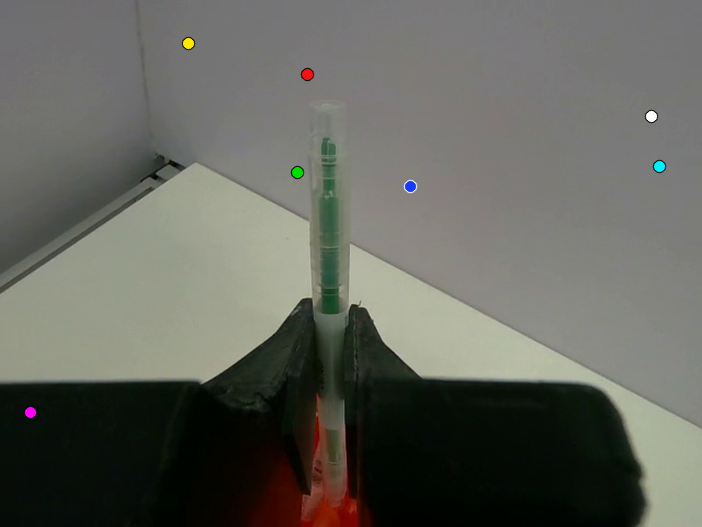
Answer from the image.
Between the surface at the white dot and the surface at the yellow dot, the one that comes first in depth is the surface at the white dot.
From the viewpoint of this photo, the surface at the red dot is 0.348 meters away.
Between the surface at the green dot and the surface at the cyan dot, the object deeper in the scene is the surface at the green dot.
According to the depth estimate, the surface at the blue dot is 0.370 meters from the camera.
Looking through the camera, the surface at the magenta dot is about 0.033 meters away.
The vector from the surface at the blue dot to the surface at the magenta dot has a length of 0.355 meters.
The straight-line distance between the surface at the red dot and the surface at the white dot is 0.246 meters.
